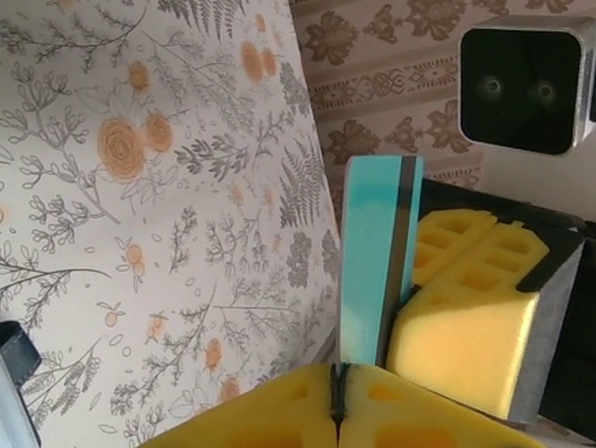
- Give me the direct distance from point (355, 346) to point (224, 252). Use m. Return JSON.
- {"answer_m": 0.320}
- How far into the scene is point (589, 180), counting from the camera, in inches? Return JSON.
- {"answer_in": 6.9}
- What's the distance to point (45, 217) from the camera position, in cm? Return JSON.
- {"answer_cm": 27.6}
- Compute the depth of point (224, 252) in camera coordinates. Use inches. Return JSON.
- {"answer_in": 16.7}
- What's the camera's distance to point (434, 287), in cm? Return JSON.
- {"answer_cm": 13.4}
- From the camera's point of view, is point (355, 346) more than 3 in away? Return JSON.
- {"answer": true}
